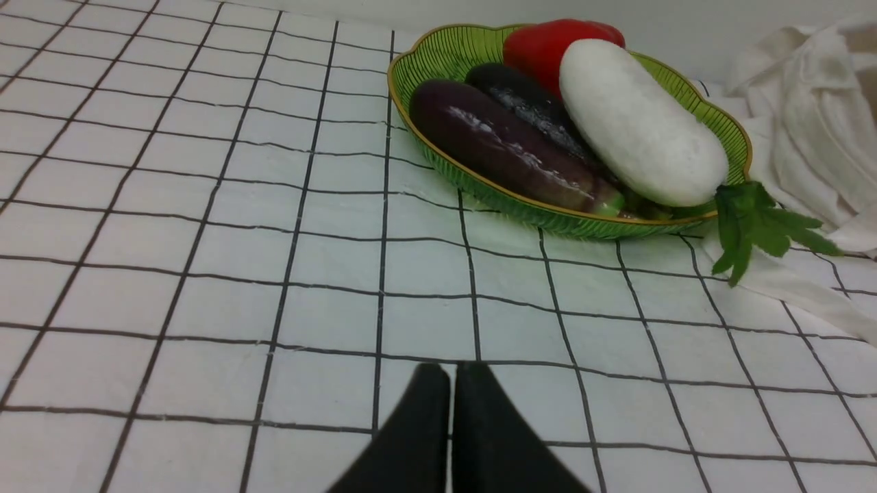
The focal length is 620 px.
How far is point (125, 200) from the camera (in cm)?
32.4
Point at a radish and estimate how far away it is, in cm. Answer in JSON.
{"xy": [659, 149], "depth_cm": 33.9}
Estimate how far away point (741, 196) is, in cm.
34.5
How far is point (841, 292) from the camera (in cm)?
39.1
